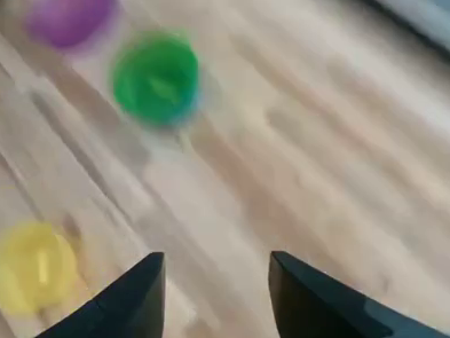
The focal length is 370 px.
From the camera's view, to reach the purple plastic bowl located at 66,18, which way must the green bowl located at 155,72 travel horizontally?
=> Left
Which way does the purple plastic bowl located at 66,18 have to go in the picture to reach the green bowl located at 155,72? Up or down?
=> Down
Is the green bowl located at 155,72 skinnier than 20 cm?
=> Yes
